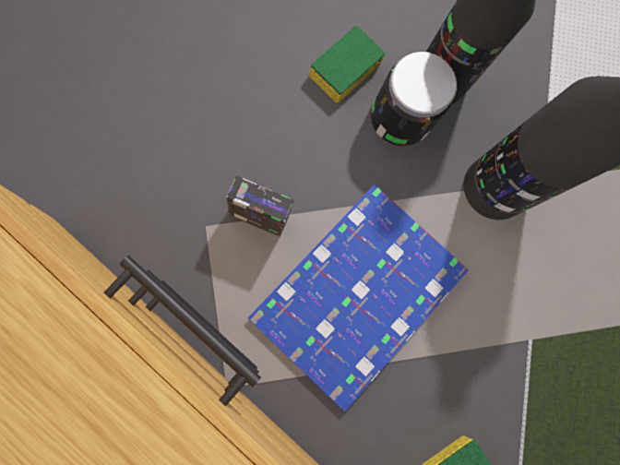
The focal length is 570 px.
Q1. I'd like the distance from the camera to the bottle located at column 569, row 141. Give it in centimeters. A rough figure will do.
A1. About 53 centimeters

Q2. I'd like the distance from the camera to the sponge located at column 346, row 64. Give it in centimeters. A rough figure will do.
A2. About 75 centimeters

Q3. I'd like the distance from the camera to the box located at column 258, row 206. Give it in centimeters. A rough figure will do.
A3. About 63 centimeters

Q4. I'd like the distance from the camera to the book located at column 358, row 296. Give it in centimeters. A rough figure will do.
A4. About 71 centimeters

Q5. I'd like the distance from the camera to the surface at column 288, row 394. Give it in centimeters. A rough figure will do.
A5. About 69 centimeters

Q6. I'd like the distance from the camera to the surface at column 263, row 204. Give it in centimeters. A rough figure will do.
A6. About 64 centimeters

